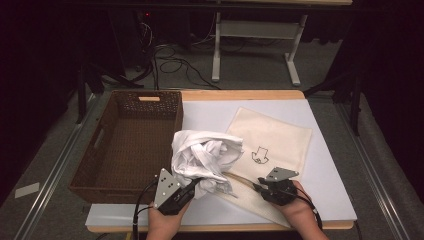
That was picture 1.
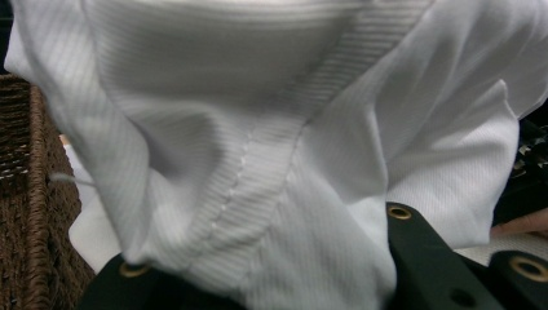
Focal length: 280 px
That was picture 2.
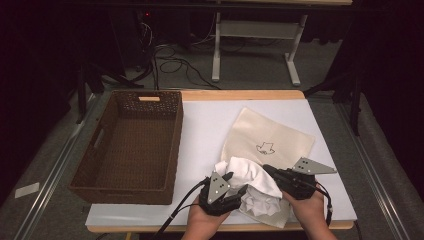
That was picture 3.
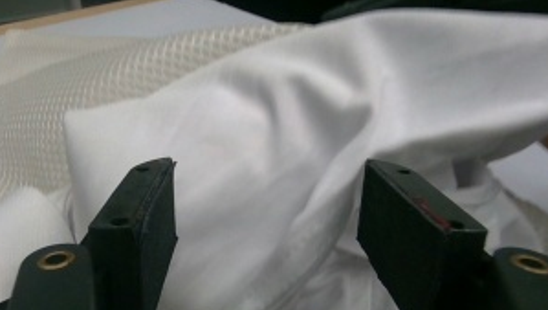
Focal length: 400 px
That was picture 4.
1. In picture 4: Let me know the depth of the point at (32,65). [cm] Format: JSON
{"result_cm": 32.0}
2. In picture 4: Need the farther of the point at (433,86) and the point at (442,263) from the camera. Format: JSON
{"result": "point at (433,86)"}
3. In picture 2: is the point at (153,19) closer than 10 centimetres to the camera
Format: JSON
{"result": true}
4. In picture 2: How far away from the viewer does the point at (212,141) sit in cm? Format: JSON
{"result_cm": 5.8}
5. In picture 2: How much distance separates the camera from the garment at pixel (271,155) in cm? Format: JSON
{"result_cm": 5.8}
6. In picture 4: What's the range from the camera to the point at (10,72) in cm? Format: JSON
{"result_cm": 30.9}
